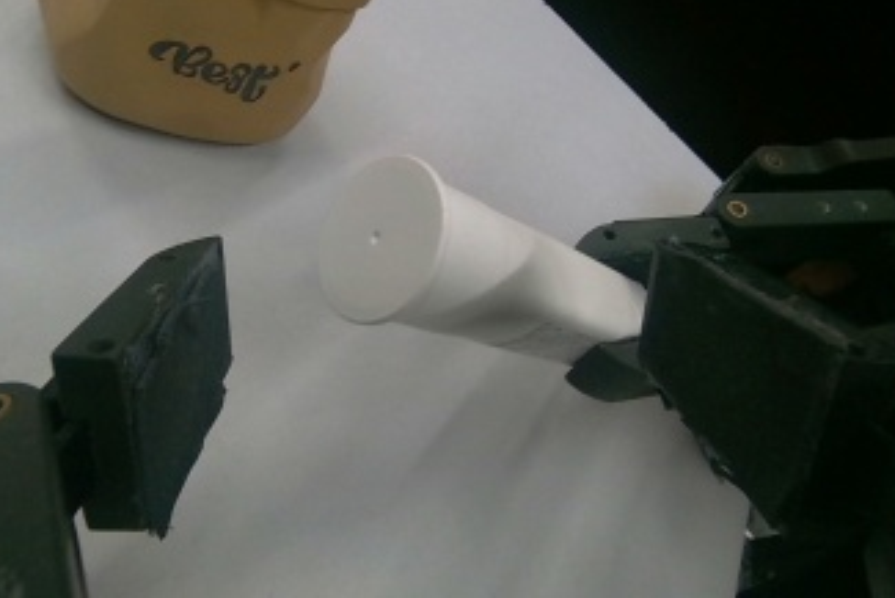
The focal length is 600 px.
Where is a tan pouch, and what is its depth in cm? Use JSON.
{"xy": [196, 23], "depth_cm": 14.9}
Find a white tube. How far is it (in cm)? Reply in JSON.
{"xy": [436, 265], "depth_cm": 8.4}
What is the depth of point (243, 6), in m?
0.147
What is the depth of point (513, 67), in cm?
34.5
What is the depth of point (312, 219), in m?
0.198
